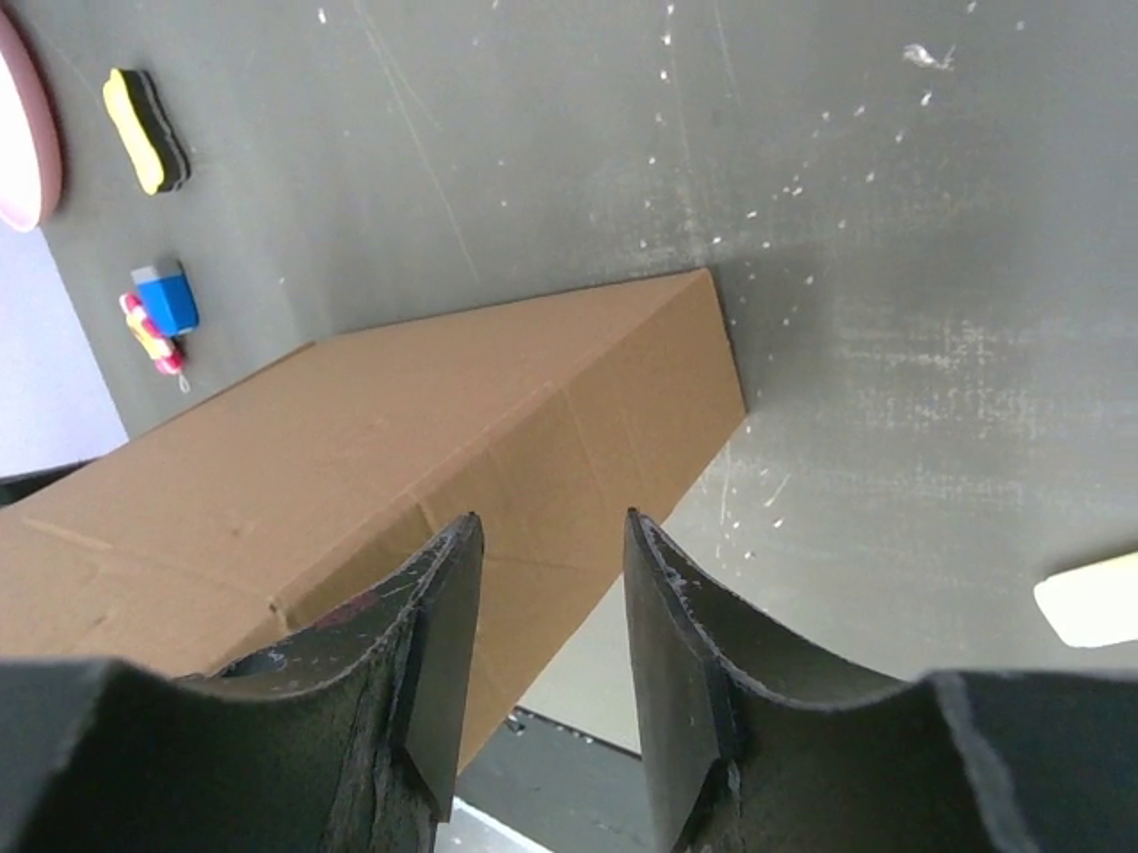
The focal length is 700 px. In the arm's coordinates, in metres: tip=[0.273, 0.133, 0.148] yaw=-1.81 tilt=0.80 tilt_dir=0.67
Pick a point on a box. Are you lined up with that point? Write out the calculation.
Box: pixel (546, 416)
Spot straight below the gripper: (796, 369)
Offset right in the image ≈ -0.031 m
Offset up in the image ≈ 0.006 m (as if seen from straight overhead; perspective puts the point's pixel below the landing spot)
Image right, in the arm's axes = (cos(yaw), sin(yaw)) = (cos(-1.81), sin(-1.81)) = (-0.237, -0.972)
Image up, in the arm's axes = (-sin(yaw), cos(yaw)) = (0.972, -0.237)
Move = offset right · image right + offset up · image up = -0.031 · (-0.237, -0.972) + 0.006 · (0.972, -0.237) = (0.013, 0.029) m
Goal = tip + move = (0.273, 0.133) + (0.013, 0.029) = (0.286, 0.162) m
Distance to move = √(0.013² + 0.029²) = 0.032 m
Lined up (within 0.02 m)? 0.032 ≥ 0.02, so no
